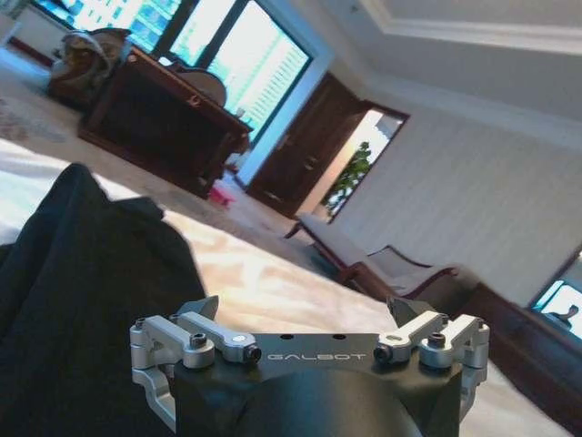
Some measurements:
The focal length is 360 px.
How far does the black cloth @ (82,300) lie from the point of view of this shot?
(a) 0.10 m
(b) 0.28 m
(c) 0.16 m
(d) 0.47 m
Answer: b
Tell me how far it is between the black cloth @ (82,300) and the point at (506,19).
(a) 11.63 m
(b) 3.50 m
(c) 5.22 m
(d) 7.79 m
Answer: b
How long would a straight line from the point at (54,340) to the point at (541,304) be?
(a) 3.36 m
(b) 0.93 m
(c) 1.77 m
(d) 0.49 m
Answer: a
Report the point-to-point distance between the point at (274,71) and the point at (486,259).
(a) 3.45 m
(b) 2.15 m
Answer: a
